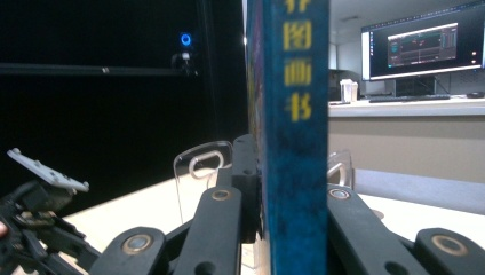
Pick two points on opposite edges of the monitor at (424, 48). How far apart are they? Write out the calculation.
Real size ~ 36.2 cm
Endpoints: (420, 15), (428, 75)
Size in the image = sqrt((428 - 420)**2 + (75 - 15)**2) = 61 px
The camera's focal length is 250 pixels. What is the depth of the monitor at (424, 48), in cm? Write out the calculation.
Distance from the camera = focal length * real size / size in the image = 250 * 36.2 / 61 = 148.4 cm
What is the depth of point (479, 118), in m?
1.141
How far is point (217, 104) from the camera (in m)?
1.760
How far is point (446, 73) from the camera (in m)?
1.470
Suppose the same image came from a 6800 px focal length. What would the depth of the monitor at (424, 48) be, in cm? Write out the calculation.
Distance from the camera = focal length * real size / size in the image = 6800 * 36.2 / 61 = 4035.4 cm
